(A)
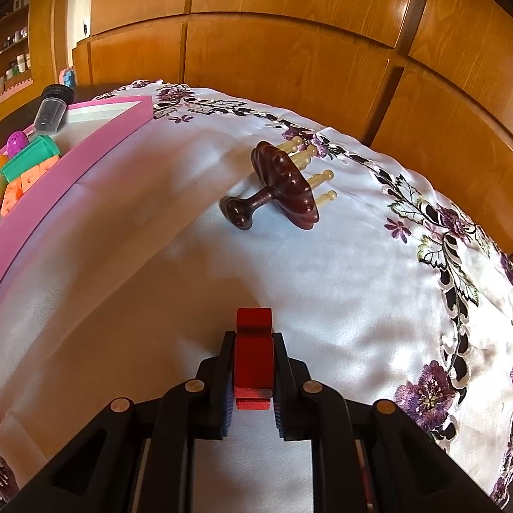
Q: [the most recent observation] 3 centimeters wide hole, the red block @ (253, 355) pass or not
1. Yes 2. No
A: 1.
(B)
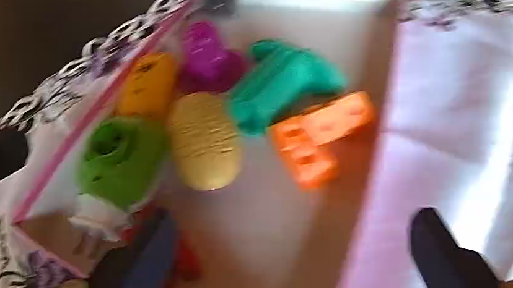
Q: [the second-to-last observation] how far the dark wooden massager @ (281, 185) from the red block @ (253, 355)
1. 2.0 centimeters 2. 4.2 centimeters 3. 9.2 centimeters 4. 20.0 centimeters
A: 3.
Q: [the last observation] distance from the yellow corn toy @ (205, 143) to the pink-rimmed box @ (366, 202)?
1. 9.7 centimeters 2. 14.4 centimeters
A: 1.
